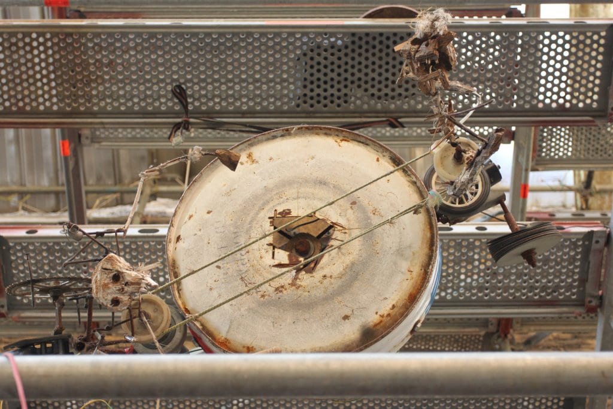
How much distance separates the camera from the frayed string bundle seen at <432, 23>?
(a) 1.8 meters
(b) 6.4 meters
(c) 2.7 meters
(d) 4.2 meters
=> (a) 1.8 meters
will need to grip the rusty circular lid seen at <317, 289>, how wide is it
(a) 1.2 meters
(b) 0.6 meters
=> (b) 0.6 meters
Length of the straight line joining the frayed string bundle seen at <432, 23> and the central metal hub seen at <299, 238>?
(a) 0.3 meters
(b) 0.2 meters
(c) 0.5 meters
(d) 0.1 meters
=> (c) 0.5 meters
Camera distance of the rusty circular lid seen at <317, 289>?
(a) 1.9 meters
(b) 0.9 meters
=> (a) 1.9 meters
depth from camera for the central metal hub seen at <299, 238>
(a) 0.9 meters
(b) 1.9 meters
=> (b) 1.9 meters
